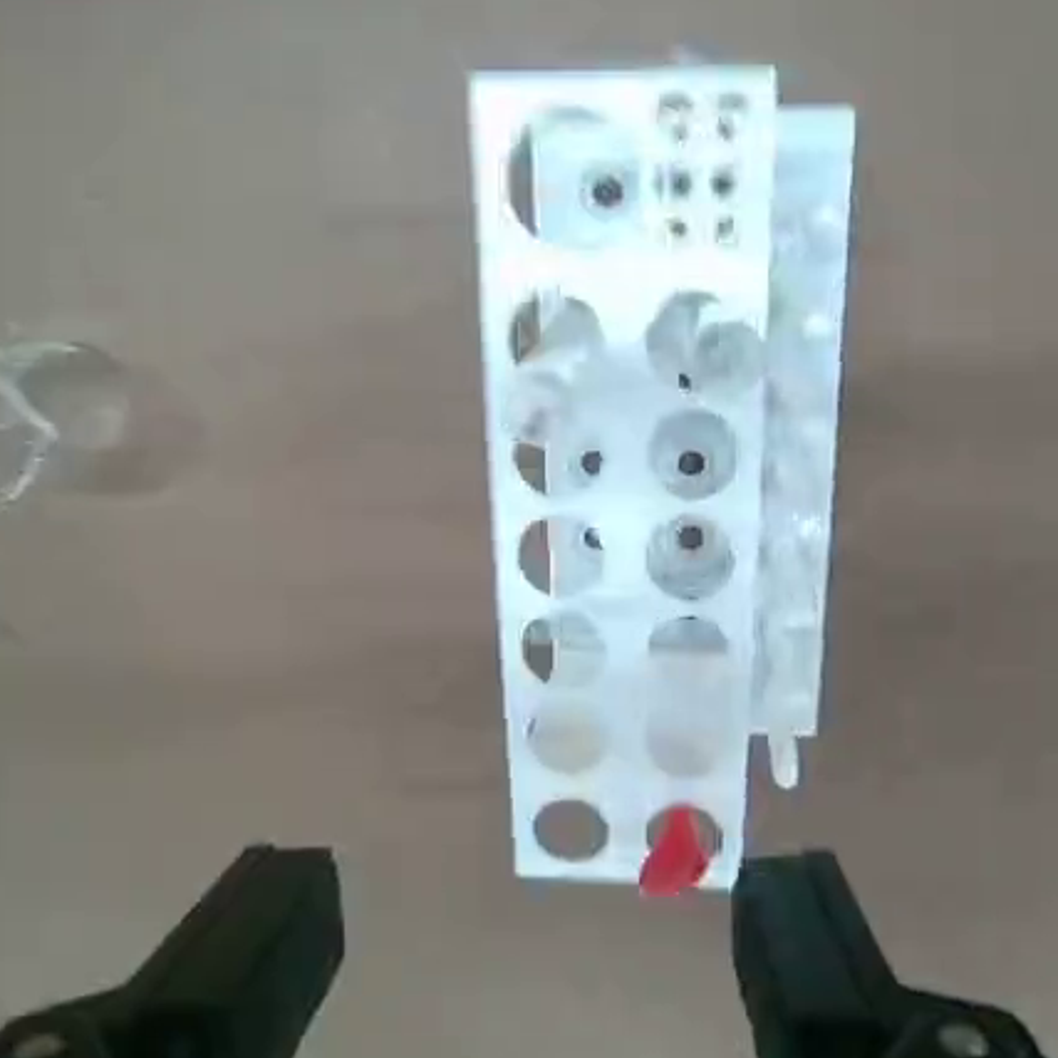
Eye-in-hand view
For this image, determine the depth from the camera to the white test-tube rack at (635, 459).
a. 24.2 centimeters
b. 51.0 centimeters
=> a
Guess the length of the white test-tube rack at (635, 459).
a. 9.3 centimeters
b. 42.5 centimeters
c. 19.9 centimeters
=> c
